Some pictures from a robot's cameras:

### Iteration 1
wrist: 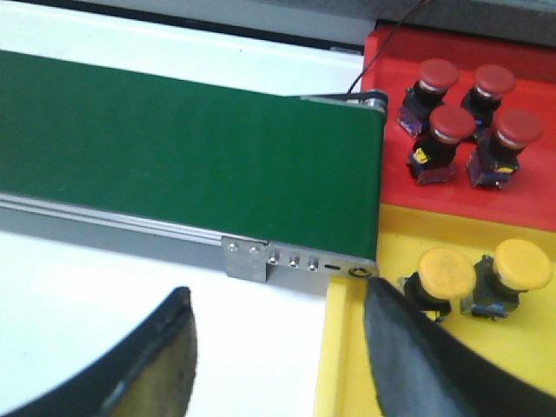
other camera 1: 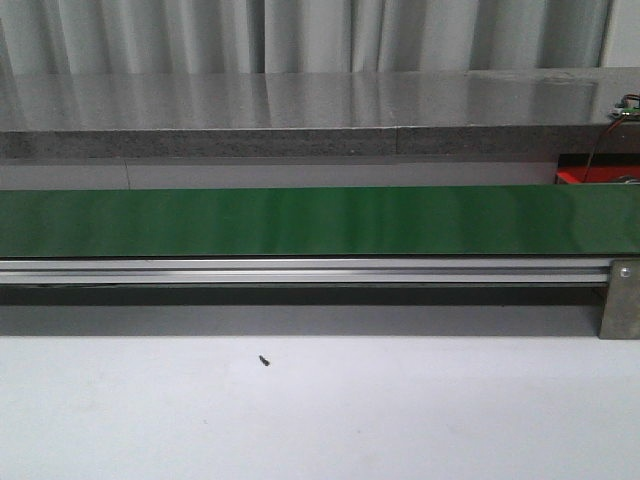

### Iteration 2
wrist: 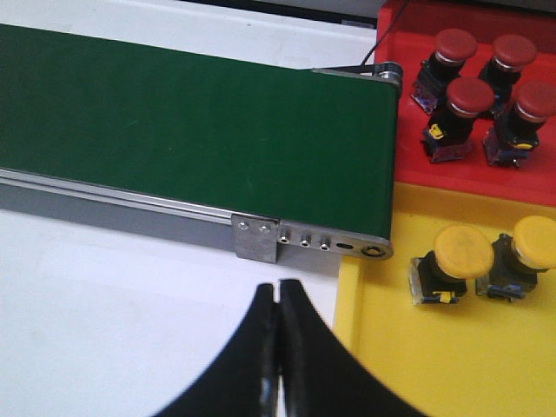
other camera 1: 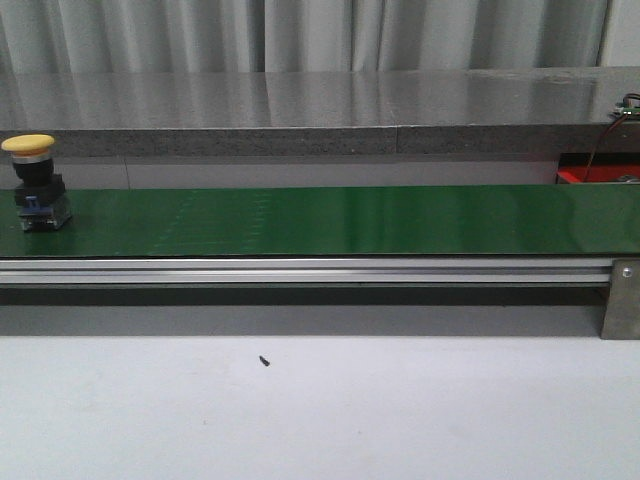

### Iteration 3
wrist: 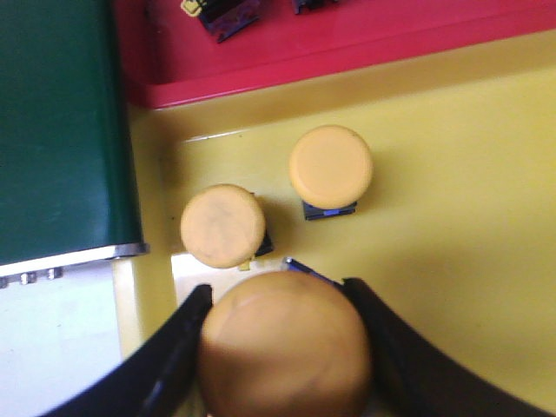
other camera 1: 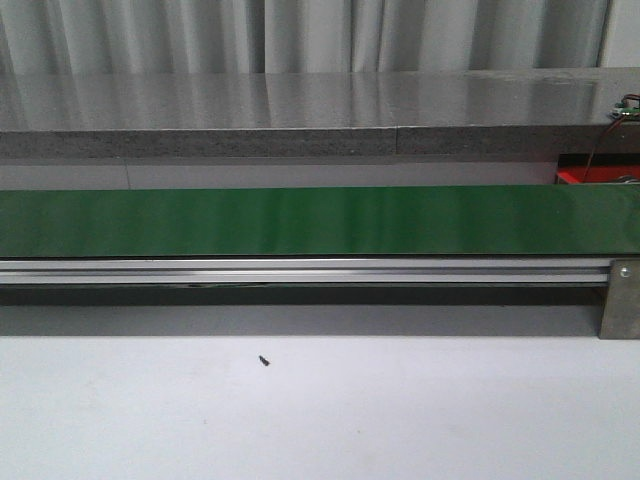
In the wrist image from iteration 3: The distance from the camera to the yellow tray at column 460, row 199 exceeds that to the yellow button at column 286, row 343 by 0.177 m.
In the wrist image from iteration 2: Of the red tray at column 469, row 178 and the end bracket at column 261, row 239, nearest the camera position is the end bracket.
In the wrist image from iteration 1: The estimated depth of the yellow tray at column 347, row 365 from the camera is 0.324 m.
